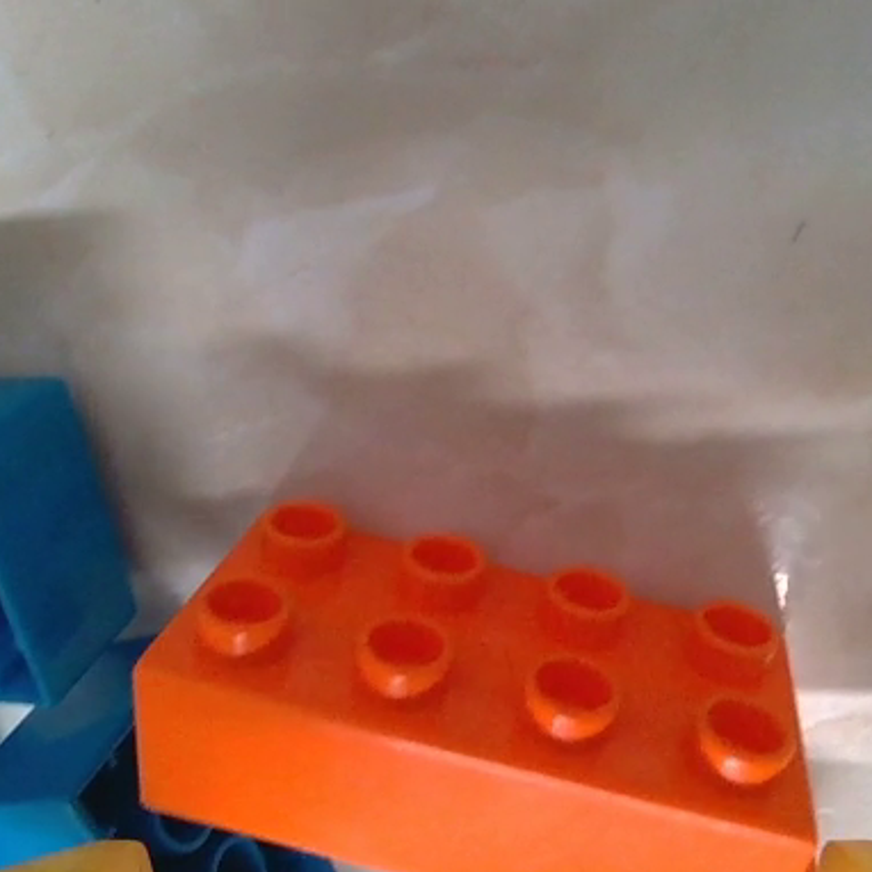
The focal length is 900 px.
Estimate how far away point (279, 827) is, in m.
0.089
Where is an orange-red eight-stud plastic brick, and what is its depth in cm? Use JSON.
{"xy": [480, 743], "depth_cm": 8.0}
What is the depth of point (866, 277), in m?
0.083
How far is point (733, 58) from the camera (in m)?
0.076
